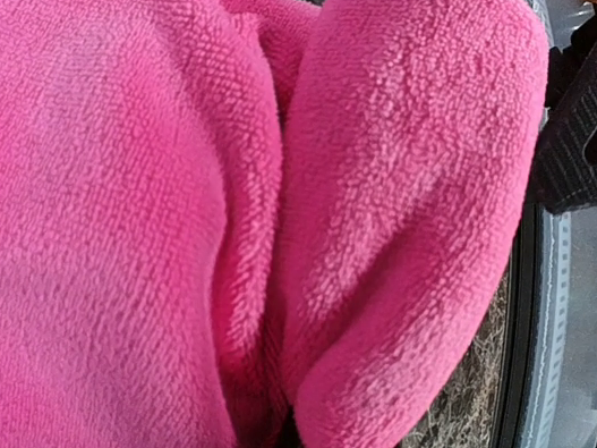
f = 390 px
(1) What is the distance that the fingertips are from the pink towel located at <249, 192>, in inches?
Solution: Close to 2.4 in.
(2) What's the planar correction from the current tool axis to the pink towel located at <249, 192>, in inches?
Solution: It's 0.7 in to the left and 2.3 in up.
